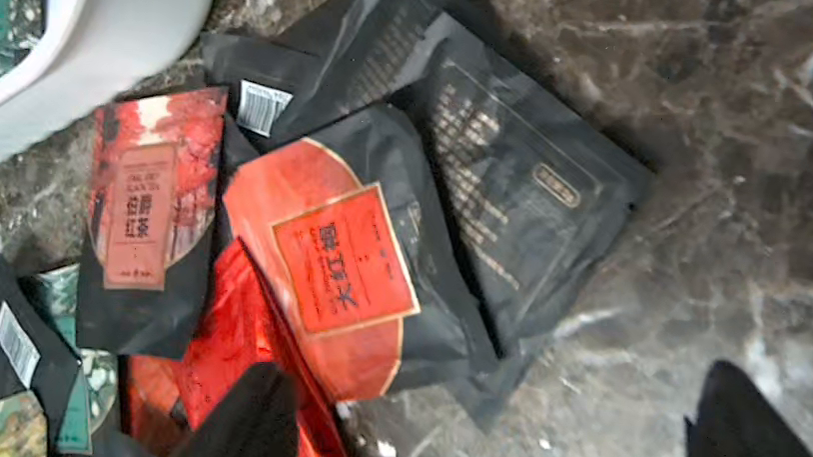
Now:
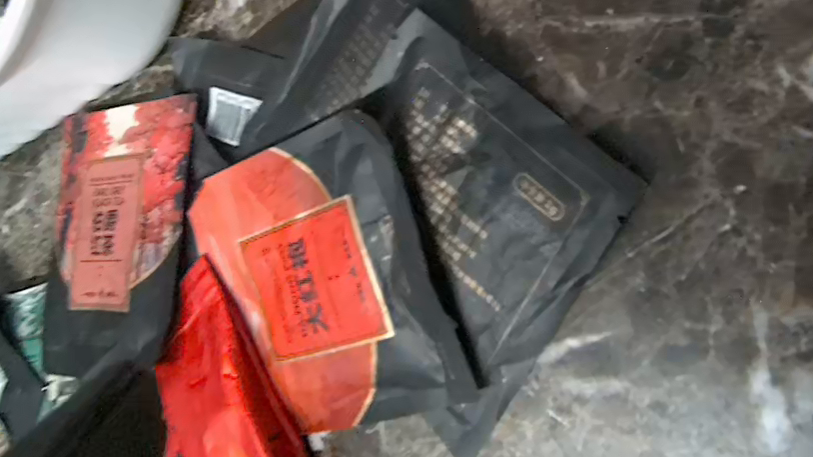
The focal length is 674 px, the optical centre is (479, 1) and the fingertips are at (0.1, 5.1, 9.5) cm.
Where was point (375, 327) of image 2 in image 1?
[402, 304]
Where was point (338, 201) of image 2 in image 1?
[369, 187]
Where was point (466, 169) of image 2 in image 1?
[489, 160]
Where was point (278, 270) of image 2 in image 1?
[309, 251]
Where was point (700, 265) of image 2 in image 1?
[702, 248]
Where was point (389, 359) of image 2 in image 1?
[414, 333]
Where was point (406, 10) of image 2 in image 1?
[433, 13]
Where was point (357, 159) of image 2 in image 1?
[386, 149]
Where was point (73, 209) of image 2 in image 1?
[106, 194]
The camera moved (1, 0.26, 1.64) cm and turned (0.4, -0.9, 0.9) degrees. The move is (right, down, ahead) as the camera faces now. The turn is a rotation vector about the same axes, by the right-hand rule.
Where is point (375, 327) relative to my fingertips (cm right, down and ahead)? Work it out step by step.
Same point in image 1: (402, 304)
Lens distortion: small
Without the rotation = (402, 304) rotated by (-0.4, 0.9, -0.9) degrees = (417, 310)
Parallax in x = 417 - 375 = 42 px
Pixels from centre = 417 - 479 = -62 px
Depth = (focal length * move right - pixels from centre * move ahead) / parallax = (674 * 1 - (-62) * 1.64) / 42 = (674 - (-101.68)) / 42 = 775.68 / 42 = 18.5 cm
Right of the camera ≈ -2.9 cm
Down from the camera ≈ 8.3 cm
Offset = (right, down, depth) - fingertips = (-2.9, 8.3, 18.5) - (0.1, 5.1, 9.5) = (-3.0, 3.2, 9.0) cm
Between the fingers? no
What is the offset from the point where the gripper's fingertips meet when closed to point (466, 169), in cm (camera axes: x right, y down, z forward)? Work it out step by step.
Same point in image 1: (489, 160)
Lens distortion: small
Without the rotation = (489, 160) rotated by (-0.4, 0.9, -0.9) degrees = (502, 165)
Parallax in x = 502 - 466 = 36 px
Pixels from centre = 502 - 479 = 23 px
Depth = (focal length * move right - pixels from centre * move ahead) / parallax = (674 * 1 - 23 * 1.64) / 36 = (674 - 37.72) / 36 = 636.28 / 36 = 17.7 cm
Right of the camera ≈ -0.3 cm
Down from the camera ≈ 4.1 cm
Offset = (right, down, depth) - fingertips = (-0.3, 4.1, 17.7) - (0.1, 5.1, 9.5) = (-0.4, -1.0, 8.2) cm
Between the fingers? no
